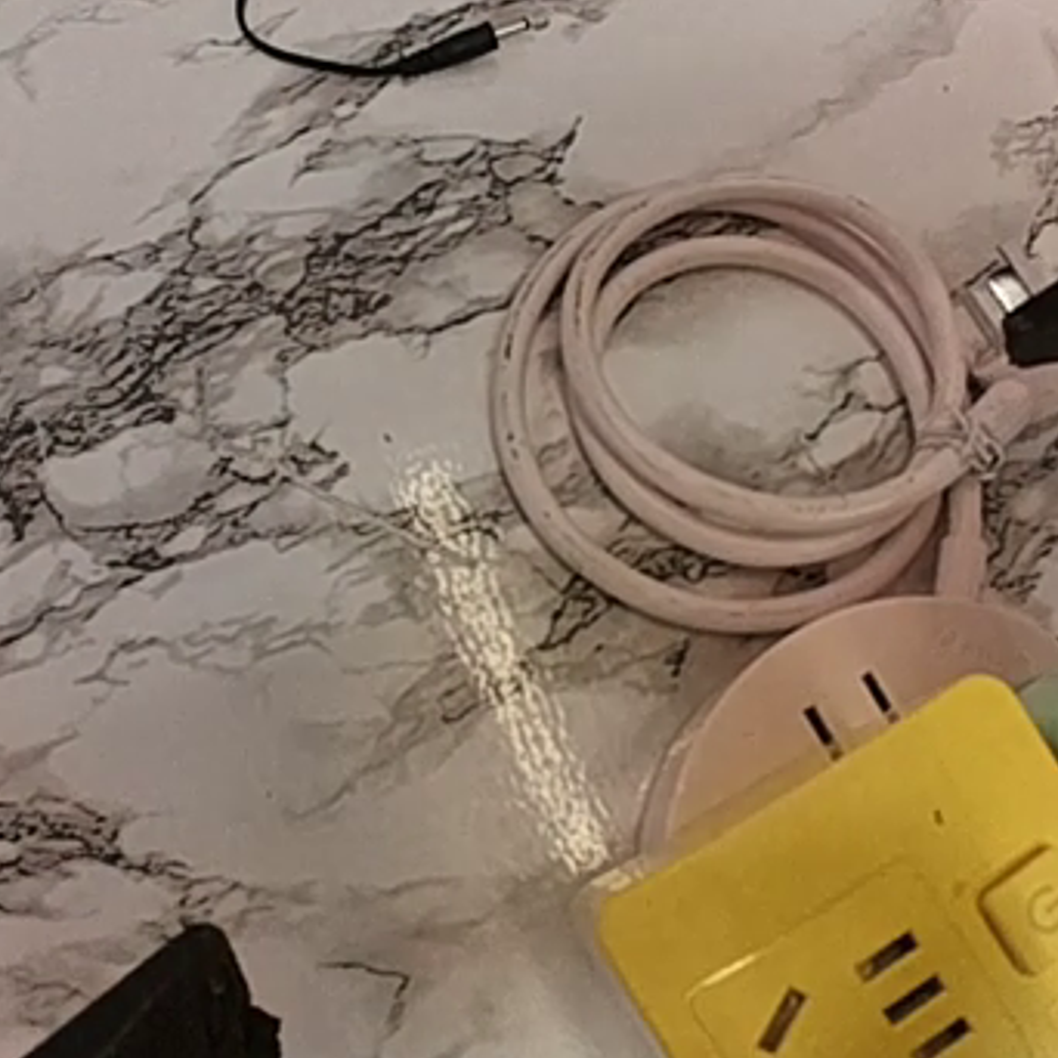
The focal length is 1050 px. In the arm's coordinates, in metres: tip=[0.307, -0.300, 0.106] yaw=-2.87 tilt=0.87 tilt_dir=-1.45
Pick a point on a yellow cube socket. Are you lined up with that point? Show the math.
Yellow cube socket: at (861, 969)
Spot straight below the gripper: (654, 983)
Gap right in the picture ≈ 0.024 m
Gap up in the picture ≈ 0.001 m
Picture right, in the arm's axes = (cos(yaw), sin(yaw)) = (cos(-2.87), sin(-2.87)) = (-0.963, -0.268)
Picture up, in the arm's axes = (-sin(yaw), cos(yaw)) = (0.268, -0.963)
Move = gap right · picture right + gap up · picture up = 0.024 · (-0.963, -0.268) + 0.001 · (0.268, -0.963) = (-0.023, -0.007) m
New position = tip + move = (0.307, -0.300) + (-0.023, -0.007) = (0.284, -0.307) m
Distance to move = √((-0.023)² + (-0.007)²) = 0.024 m
Lined up (within 0.02 m)? 0.024 ≥ 0.02, so no
